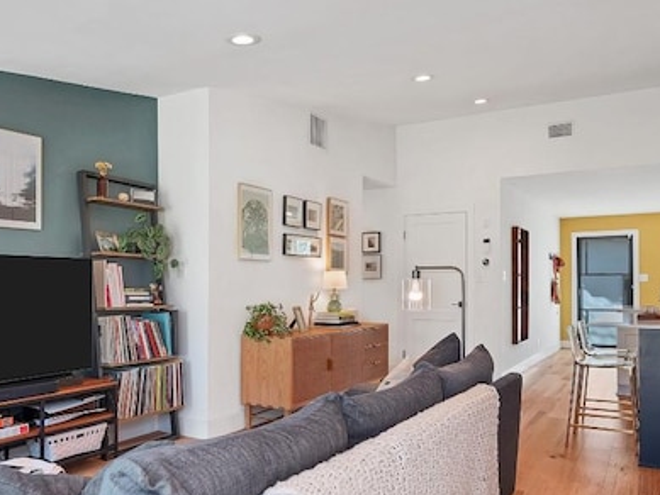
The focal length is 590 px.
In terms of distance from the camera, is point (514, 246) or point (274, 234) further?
point (514, 246)

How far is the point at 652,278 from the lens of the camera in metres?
8.76

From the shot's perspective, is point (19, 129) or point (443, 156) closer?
point (19, 129)

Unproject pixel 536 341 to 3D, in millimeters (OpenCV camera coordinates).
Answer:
(2781, 1267, 7770)

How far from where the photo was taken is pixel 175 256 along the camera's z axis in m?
4.59

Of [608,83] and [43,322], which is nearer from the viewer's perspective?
[43,322]

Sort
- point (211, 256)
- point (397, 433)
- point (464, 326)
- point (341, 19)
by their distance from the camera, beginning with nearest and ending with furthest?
point (397, 433) < point (341, 19) < point (211, 256) < point (464, 326)

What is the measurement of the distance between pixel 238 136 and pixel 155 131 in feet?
2.19

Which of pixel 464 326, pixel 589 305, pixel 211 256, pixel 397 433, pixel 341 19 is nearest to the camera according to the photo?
pixel 397 433

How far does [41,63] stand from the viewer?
3.89 metres

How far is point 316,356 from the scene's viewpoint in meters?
4.58

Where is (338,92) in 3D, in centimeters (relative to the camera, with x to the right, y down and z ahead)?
(8, -125, 487)

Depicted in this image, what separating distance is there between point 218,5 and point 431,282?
3774 mm

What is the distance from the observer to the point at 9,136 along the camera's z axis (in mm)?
3865

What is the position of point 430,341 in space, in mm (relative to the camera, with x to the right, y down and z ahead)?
(1069, 1005, 6200)

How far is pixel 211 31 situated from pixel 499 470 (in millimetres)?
2867

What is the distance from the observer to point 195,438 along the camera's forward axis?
14.3ft

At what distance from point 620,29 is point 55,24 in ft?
10.8

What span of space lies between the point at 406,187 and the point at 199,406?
3208mm

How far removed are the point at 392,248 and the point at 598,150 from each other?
2246 millimetres

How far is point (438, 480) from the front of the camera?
181 cm

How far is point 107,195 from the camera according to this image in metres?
4.36

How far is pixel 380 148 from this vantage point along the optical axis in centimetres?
617
